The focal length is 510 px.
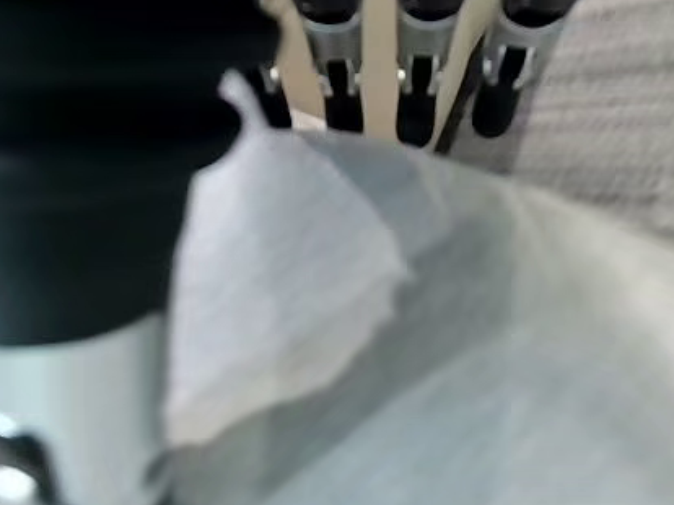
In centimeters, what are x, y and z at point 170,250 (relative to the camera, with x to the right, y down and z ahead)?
(-2.0, 0.0, 6.4)

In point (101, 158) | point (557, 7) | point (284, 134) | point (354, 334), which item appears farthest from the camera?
point (284, 134)

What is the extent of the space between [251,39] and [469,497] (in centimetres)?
9.8

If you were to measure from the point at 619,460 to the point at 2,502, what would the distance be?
13.1 centimetres

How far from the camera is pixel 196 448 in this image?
120mm

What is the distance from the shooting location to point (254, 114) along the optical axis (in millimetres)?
157

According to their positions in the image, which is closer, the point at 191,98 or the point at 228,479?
the point at 191,98

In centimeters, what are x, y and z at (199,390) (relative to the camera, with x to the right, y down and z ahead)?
(-3.3, 3.3, 12.8)

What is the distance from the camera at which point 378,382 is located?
0.126 m

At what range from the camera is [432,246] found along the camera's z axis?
0.146m

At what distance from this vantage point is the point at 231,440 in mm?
121

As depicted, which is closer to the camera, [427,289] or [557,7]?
[557,7]

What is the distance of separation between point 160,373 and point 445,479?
0.069m

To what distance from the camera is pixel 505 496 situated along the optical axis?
10.8 centimetres

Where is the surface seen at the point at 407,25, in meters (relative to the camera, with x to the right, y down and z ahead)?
(0.019, -0.060, 0.133)

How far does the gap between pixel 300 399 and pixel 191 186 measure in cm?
7.7

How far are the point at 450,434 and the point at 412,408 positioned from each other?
0.010 m

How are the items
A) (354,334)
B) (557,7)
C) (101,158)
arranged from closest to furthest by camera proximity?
(101,158) → (557,7) → (354,334)

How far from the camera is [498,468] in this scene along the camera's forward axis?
0.368 ft

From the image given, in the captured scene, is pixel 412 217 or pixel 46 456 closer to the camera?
pixel 46 456

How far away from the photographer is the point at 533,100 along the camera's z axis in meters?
0.472

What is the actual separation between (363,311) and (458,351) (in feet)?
0.087

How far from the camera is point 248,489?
11.3 centimetres
